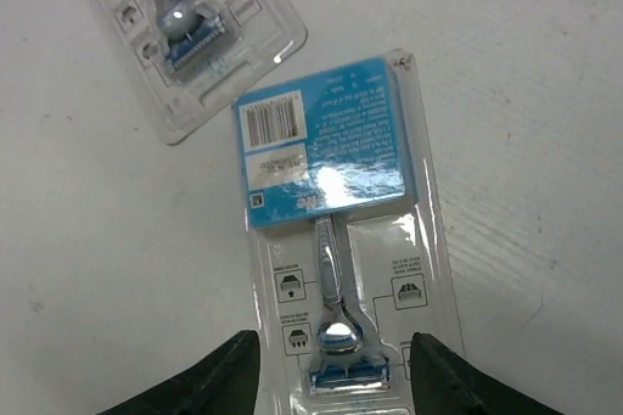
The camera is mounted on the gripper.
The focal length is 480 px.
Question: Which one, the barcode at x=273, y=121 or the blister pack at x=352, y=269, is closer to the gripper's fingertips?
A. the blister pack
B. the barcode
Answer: A.

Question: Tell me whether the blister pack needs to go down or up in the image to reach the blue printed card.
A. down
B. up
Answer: B.

